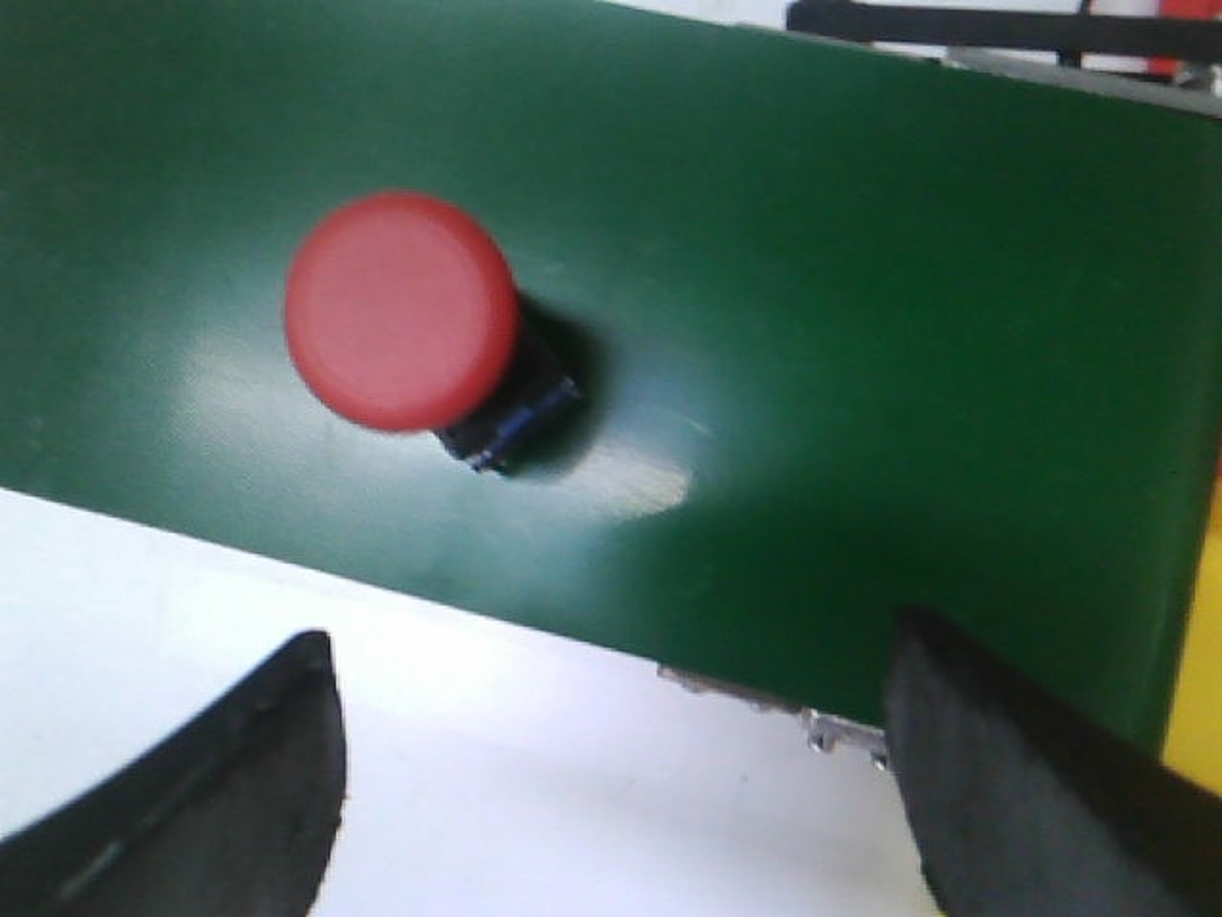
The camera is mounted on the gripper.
the red button range from camera (mm) = 147
the red button physical width (mm) = 37
